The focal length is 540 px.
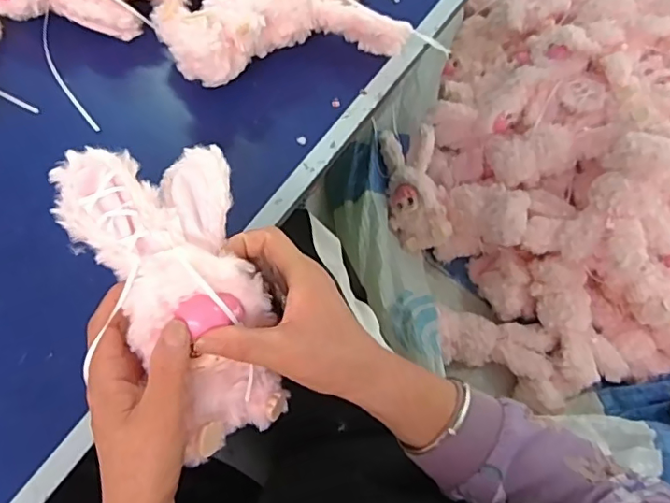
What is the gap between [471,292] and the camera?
1050mm

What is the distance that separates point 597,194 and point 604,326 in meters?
0.231

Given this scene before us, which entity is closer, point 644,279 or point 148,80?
point 148,80

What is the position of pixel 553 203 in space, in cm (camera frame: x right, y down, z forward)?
(37.4, -8.4, 100.1)

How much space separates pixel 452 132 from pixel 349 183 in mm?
213

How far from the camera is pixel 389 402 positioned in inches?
14.68

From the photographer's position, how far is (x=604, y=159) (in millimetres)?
972

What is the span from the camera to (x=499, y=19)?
3.650 feet

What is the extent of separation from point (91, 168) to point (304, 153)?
0.211 meters

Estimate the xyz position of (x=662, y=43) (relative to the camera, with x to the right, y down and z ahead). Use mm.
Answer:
(581, -375, 1064)

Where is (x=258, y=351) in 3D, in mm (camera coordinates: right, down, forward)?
(-49, 63, 337)

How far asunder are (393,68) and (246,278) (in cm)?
30.5

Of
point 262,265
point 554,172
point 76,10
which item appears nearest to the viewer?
point 262,265

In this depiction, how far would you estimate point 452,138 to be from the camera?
1.069m

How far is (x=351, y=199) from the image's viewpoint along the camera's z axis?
1.014 metres

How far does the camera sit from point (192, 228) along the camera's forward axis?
0.360m

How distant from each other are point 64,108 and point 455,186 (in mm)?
731

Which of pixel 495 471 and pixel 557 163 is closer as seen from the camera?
pixel 495 471

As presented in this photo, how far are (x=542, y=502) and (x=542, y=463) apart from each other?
0.027m

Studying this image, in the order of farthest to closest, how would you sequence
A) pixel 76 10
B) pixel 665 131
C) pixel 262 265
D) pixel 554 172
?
1. pixel 554 172
2. pixel 665 131
3. pixel 76 10
4. pixel 262 265

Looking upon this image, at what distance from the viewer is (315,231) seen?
598mm

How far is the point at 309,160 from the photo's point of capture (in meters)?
0.498

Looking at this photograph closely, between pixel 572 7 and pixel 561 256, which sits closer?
pixel 561 256
